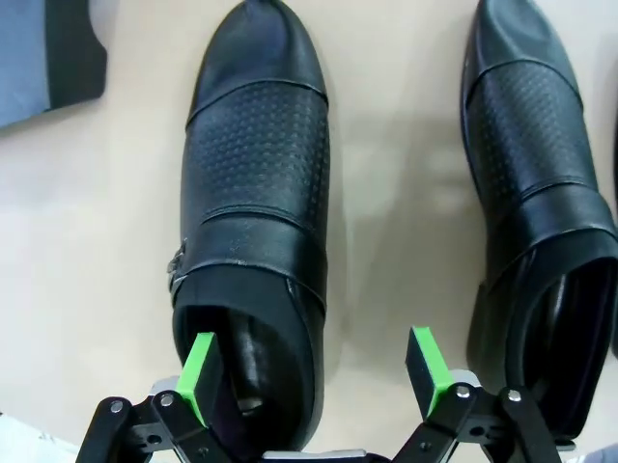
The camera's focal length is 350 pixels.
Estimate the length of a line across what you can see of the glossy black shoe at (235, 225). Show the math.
Actual size ~ 7.2 cm
Edges: (182, 224), (325, 229)
Apparent size = sqrt((325 - 182)**2 + (229 - 224)**2) = 143 px
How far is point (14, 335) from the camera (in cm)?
28.0
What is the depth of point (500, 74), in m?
0.155
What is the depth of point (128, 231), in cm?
23.7
